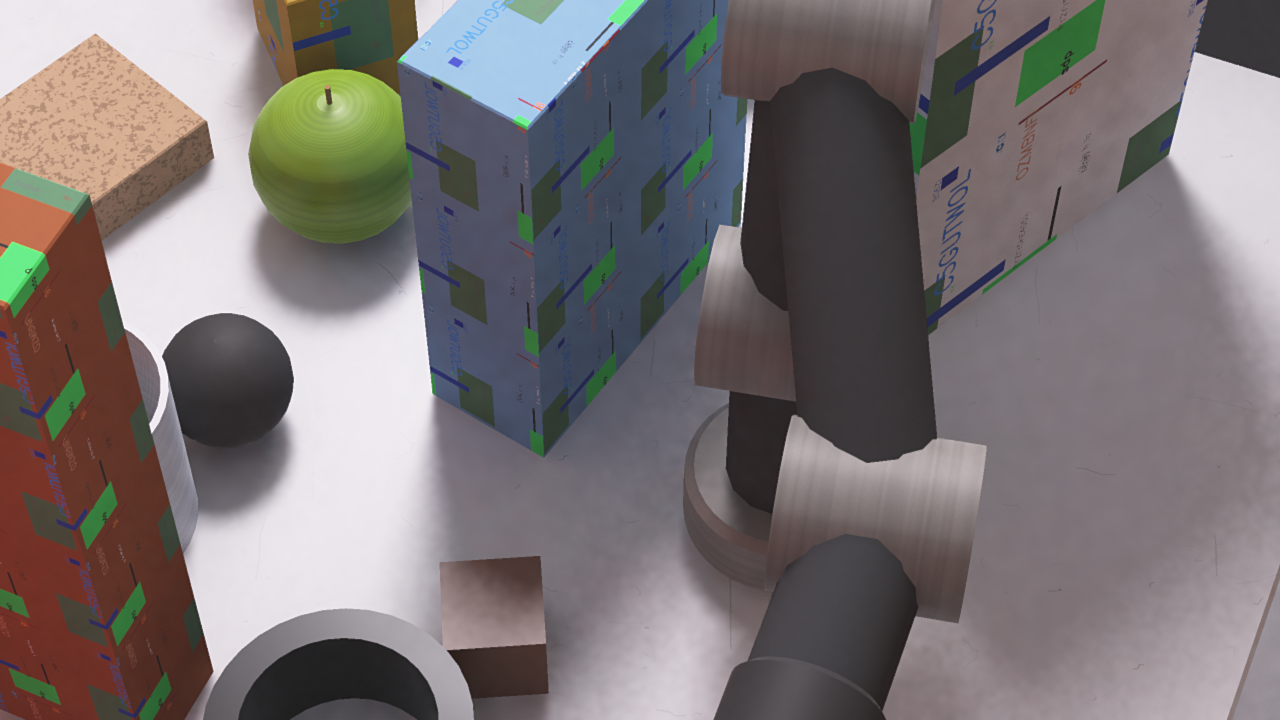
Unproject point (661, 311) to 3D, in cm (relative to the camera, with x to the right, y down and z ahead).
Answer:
(0.9, -2.1, 116.6)

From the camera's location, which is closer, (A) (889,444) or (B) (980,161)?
(A) (889,444)

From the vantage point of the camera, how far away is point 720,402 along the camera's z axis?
3.754 feet

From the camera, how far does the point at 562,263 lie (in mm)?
1042

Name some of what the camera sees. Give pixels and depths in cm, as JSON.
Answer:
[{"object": "cube", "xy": [496, 624], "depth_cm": 103.3}]

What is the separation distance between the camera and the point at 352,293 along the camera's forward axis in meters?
1.178

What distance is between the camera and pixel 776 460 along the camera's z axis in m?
1.038

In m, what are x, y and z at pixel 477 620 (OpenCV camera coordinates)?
(-0.063, 0.101, 1.034)

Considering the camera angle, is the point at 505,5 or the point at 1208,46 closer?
the point at 505,5

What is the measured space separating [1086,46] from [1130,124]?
0.309 feet

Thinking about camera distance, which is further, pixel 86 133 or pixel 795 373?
pixel 86 133

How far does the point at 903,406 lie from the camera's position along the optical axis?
90.1cm

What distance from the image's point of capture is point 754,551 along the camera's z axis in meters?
1.063

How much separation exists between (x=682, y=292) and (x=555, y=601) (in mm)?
167

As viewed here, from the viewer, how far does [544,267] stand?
40.49 inches

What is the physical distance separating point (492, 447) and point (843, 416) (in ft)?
0.873

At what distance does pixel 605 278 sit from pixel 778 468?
0.113 metres

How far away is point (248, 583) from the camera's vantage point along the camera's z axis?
109.0 centimetres
